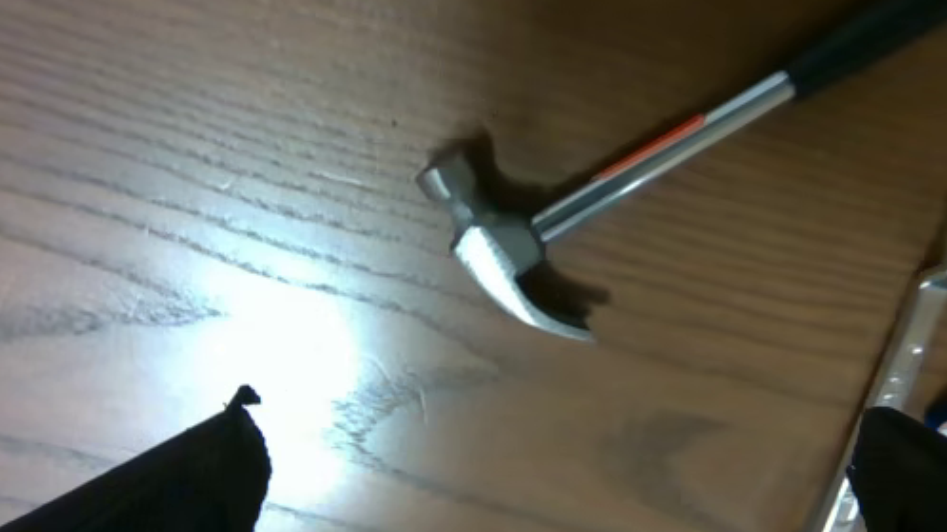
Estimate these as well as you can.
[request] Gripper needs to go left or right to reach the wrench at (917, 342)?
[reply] right
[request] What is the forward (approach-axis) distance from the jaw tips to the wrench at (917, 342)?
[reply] 10.2cm
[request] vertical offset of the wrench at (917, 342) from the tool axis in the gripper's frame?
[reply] down 4.8cm
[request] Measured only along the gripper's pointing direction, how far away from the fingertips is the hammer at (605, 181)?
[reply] 9.5cm
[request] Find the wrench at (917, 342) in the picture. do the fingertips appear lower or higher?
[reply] lower
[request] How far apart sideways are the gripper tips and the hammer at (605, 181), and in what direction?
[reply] right 1.4cm
